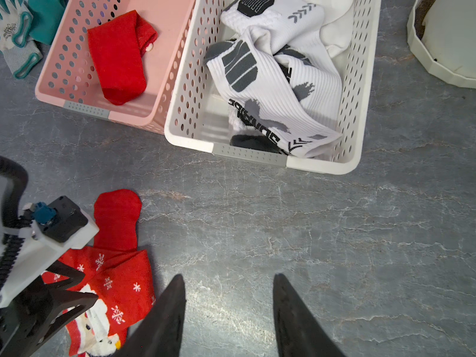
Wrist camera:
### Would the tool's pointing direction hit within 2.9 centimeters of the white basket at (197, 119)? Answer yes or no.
no

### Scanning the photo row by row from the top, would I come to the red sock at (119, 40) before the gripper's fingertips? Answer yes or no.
yes

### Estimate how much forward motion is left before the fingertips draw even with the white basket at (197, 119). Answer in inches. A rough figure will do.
9 inches

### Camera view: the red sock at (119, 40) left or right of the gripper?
left

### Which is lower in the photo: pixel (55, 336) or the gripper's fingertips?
pixel (55, 336)

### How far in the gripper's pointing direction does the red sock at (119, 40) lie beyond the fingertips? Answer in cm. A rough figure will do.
34 centimeters

